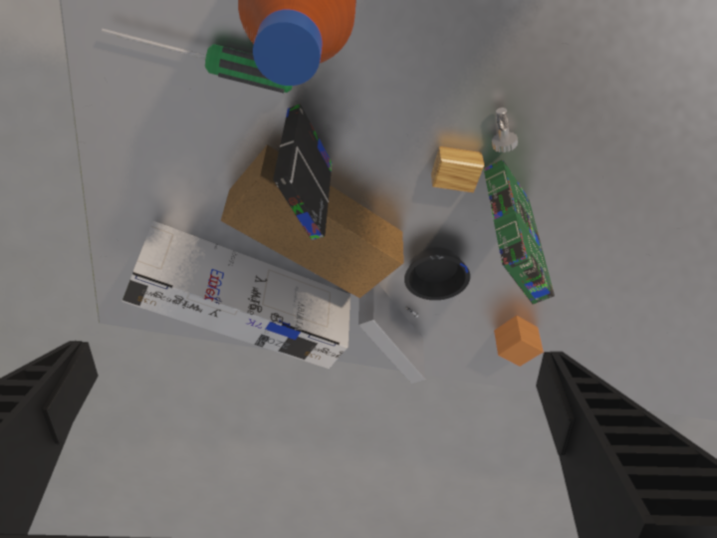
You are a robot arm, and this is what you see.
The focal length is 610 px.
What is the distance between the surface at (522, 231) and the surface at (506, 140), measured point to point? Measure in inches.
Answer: 3.0
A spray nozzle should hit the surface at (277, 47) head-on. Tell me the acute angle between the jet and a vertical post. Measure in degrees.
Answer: 0
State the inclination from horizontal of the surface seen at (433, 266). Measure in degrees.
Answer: 0
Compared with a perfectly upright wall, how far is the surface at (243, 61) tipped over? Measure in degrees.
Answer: 37
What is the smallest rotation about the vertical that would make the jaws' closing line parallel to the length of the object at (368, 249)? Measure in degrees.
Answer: 38
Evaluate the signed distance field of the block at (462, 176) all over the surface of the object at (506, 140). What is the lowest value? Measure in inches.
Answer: 0.5
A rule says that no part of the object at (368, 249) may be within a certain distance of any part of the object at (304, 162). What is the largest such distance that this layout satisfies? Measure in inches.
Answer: 0.4
